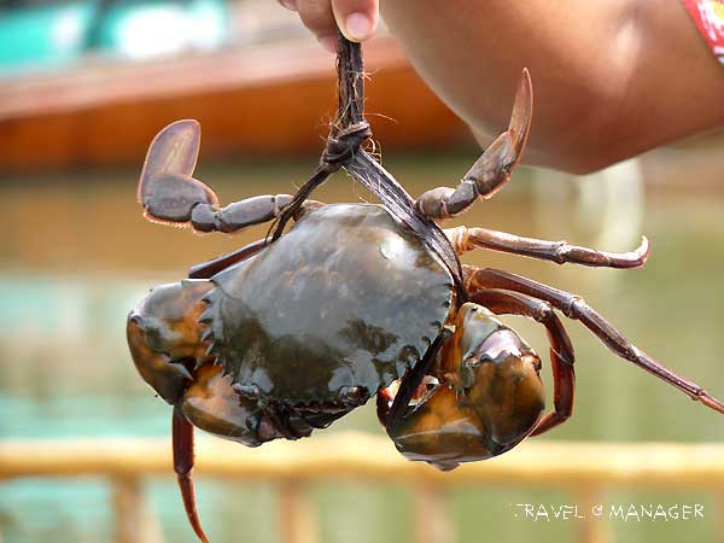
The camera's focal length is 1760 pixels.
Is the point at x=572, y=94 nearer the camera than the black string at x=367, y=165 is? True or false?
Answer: false
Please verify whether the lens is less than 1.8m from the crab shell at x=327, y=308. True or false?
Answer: true
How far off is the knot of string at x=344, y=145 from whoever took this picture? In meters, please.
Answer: around 0.859m
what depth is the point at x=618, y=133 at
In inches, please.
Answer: around 41.9in
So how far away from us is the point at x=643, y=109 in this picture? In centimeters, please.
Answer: around 106.1cm
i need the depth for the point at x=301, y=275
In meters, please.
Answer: around 0.867m
